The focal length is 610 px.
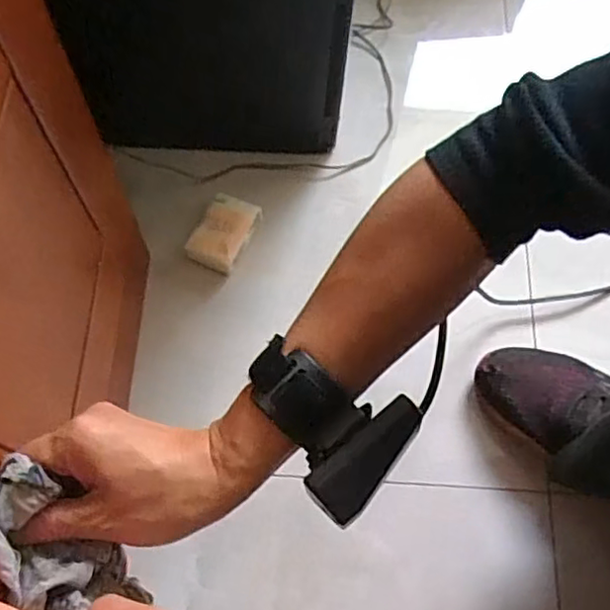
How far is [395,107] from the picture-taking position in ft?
2.24

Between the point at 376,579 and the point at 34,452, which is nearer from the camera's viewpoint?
the point at 34,452

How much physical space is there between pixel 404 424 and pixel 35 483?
0.602 ft

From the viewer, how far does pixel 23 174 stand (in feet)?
1.07

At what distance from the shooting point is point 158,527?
0.937ft

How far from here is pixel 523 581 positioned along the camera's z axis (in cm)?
52.0

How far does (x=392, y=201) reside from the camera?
30.3 cm

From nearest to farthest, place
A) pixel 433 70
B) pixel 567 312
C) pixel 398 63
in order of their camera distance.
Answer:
pixel 567 312 → pixel 398 63 → pixel 433 70

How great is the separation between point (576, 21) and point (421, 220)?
0.90 meters

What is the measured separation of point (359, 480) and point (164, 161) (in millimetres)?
447

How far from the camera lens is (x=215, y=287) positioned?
2.036ft

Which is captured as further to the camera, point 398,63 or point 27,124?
point 398,63

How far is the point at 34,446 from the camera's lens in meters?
0.29

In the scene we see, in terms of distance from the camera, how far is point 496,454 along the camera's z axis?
0.56 m

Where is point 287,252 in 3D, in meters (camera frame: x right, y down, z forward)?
(-0.019, -0.052, 0.627)

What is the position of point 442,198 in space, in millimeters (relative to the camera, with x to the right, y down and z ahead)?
(62, -48, 289)

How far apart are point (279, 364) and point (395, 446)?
0.07 metres

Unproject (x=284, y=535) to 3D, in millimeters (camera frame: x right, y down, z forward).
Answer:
(-19, 206, 532)

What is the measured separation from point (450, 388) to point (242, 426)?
1.098 ft

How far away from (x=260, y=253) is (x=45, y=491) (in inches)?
14.83

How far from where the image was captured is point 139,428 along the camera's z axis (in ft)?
0.99

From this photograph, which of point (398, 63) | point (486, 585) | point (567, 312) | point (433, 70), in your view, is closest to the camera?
point (486, 585)

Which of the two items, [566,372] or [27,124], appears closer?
[27,124]
